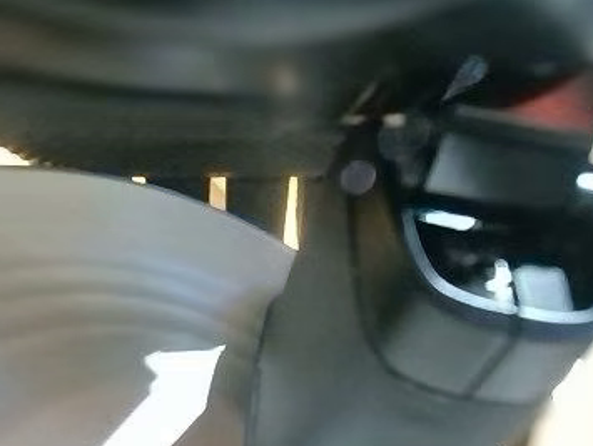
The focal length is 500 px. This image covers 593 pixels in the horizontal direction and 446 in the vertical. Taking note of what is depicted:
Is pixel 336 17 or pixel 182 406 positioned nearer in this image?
pixel 336 17

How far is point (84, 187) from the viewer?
0.079 m

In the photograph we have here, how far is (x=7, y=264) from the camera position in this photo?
0.258ft

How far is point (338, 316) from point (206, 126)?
0.030 m

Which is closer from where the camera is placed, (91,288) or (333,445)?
(333,445)

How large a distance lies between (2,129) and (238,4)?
38mm

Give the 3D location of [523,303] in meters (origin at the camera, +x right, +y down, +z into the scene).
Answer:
(0.020, 0.007, 0.047)

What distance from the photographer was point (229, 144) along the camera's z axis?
0.072 metres

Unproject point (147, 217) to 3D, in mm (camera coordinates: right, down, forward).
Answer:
(-25, -1, 84)

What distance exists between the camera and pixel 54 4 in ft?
0.174

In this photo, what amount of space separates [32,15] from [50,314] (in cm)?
5.0

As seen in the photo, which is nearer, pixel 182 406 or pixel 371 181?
pixel 371 181

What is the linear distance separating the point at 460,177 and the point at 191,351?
61 millimetres

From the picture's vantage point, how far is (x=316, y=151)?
0.071 metres

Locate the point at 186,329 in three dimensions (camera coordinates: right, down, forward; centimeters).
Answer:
(-2.1, 2.0, 9.2)

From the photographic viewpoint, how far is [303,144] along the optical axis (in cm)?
7.0

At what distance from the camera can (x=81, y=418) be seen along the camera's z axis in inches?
3.35

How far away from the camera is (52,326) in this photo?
0.084 meters

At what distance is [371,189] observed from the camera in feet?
0.173

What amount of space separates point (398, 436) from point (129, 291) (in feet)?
0.176
